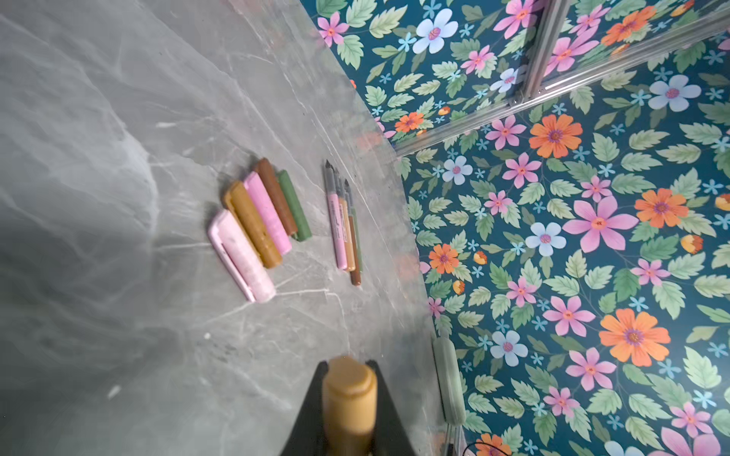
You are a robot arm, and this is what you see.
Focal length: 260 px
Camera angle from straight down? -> 71 deg
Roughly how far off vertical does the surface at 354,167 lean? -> 90 deg
